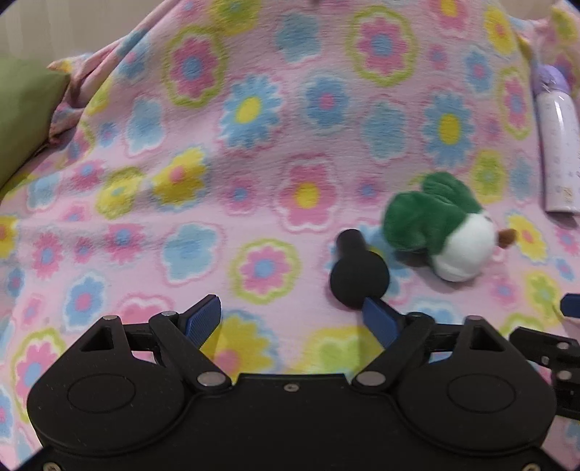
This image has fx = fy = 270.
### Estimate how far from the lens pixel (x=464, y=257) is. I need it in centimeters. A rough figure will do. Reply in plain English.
Depth: 14 centimeters.

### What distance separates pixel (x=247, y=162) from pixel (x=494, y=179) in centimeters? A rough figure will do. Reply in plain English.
~25 centimeters

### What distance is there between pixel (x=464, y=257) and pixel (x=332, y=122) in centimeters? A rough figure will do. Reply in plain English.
Estimated: 15 centimeters.

